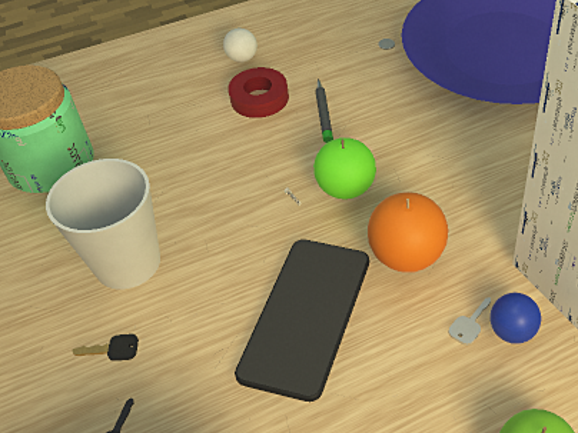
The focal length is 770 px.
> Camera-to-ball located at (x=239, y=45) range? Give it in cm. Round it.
91
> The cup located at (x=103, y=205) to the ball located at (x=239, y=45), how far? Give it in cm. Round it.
28
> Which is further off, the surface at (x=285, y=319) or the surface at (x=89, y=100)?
surface at (x=89, y=100)
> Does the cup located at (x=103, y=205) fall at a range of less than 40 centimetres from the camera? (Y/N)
N.
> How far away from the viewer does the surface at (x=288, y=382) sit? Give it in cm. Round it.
64
